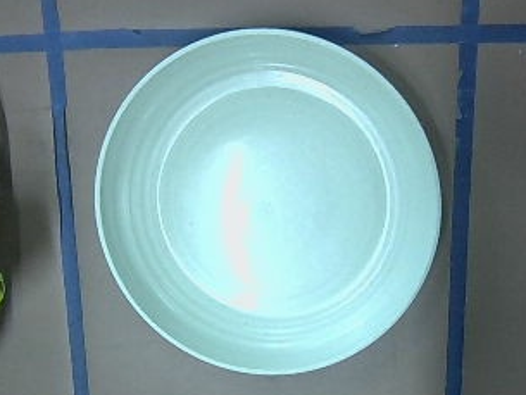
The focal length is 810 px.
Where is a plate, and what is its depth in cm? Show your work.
Location: (269, 187)
Edges: (144, 78), (390, 324)
Size in the image = √((390 − 144)² + (324 − 78)²) = 348 px
Real size ≈ 19.7 cm
Distance = focal length × real size ÷ size in the image = 810 × 19.7 ÷ 348 = 45.9 cm
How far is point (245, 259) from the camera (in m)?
0.486
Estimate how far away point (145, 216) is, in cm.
48.0
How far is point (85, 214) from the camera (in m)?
0.495
